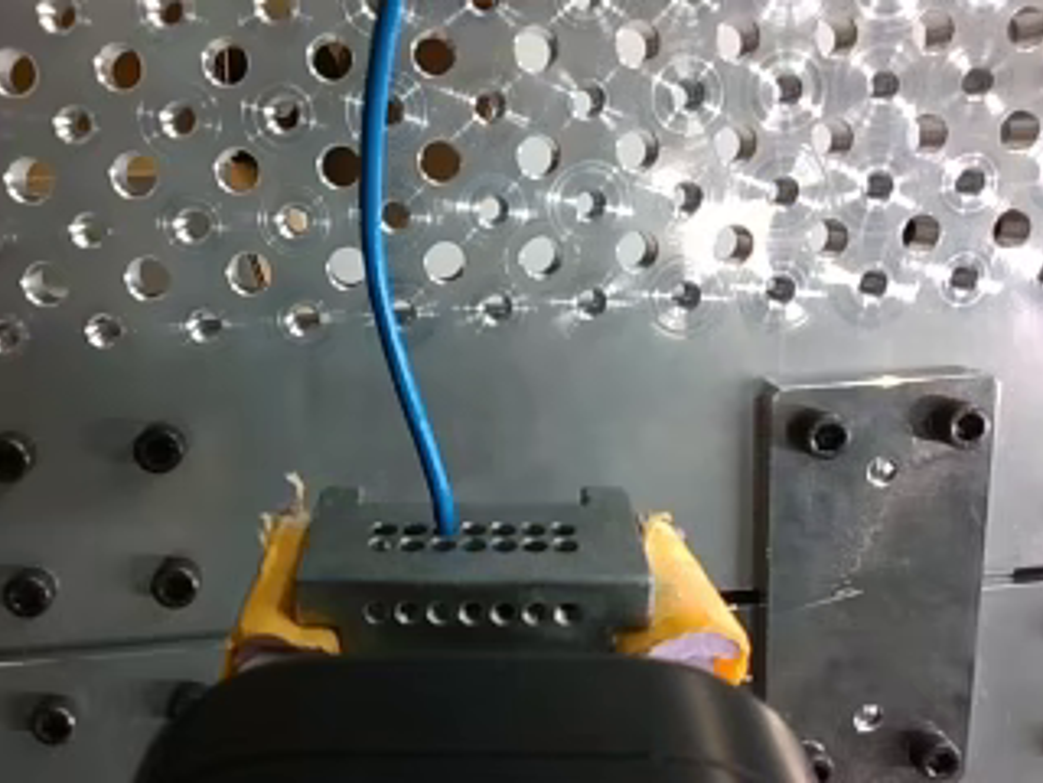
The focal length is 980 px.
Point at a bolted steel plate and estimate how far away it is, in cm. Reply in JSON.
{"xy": [881, 539], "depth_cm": 21.9}
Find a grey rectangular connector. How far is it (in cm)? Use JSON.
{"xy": [480, 566], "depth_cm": 11.4}
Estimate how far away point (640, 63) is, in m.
0.195
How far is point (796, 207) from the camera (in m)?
0.204
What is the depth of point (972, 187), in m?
0.206
